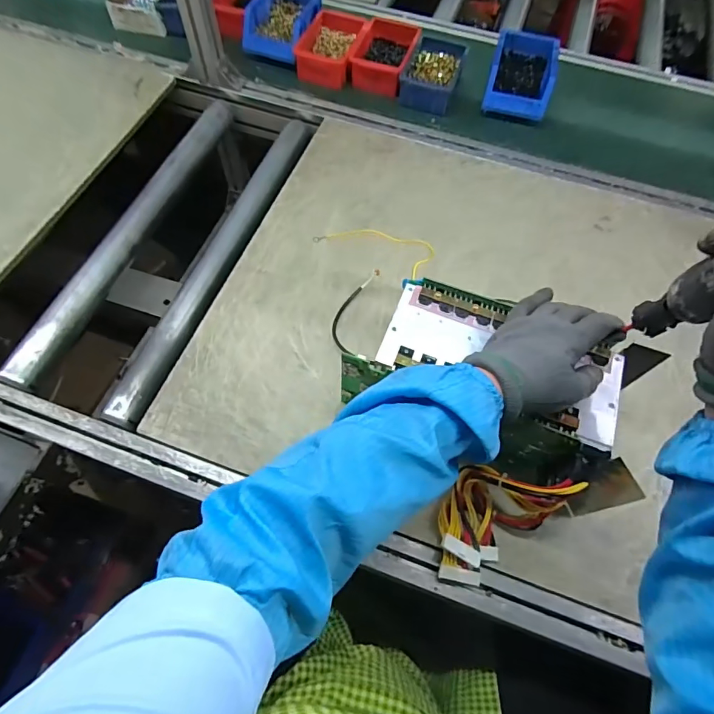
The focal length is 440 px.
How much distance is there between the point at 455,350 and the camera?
0.44 meters

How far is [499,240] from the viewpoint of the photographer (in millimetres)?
654

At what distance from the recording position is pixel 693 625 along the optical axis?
0.27 m

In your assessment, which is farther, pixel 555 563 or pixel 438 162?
pixel 438 162

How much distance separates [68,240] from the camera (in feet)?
3.63

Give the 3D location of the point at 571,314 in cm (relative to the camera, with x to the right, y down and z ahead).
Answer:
(20.0, -4.0, 41.5)

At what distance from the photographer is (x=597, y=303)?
0.61 meters

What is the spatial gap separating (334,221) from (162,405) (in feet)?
1.16

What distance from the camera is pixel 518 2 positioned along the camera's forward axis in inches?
40.61

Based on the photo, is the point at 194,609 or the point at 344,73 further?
the point at 344,73

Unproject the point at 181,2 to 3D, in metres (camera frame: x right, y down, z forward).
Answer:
(-0.271, -0.547, 0.685)

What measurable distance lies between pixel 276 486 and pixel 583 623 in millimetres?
369

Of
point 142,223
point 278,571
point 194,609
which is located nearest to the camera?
point 194,609

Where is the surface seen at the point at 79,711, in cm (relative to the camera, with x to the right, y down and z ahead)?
(-11.1, 14.1, 17.7)

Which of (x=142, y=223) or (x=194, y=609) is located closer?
(x=194, y=609)

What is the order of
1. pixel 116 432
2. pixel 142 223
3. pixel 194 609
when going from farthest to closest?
pixel 142 223 > pixel 116 432 > pixel 194 609

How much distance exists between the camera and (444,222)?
66.0 centimetres

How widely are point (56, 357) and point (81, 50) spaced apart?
61.2 cm

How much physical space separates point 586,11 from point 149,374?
1.19 m

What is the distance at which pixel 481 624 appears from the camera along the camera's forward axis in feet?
2.18

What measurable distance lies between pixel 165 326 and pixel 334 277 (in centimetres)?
23.5

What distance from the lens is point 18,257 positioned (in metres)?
0.62

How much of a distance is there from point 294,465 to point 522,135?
0.74 metres
